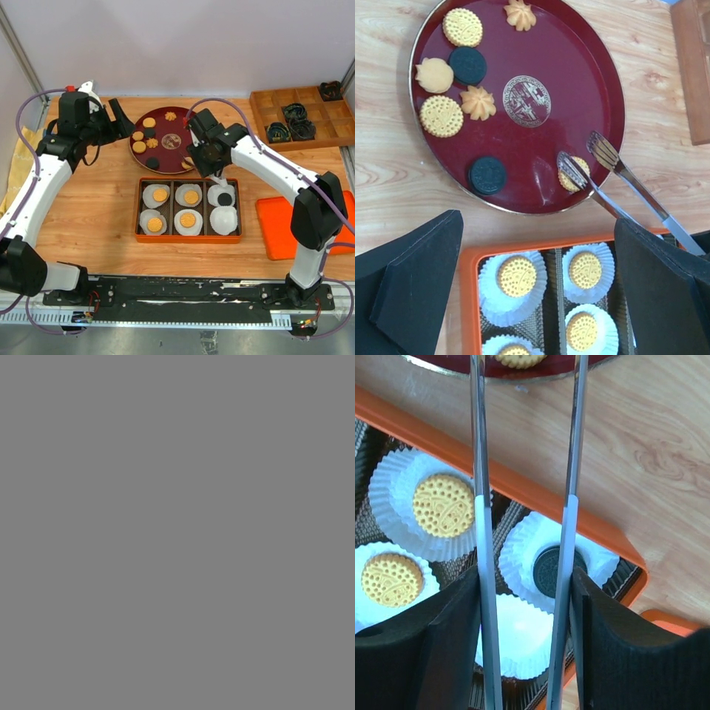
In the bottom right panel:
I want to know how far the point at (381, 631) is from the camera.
7.4 cm.

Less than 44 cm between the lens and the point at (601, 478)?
Yep.

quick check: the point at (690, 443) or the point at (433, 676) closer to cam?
The point at (433, 676).

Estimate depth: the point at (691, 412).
23.5 cm.

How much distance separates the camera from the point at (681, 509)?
26.6 cm.

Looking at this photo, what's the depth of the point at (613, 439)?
24.0 cm.

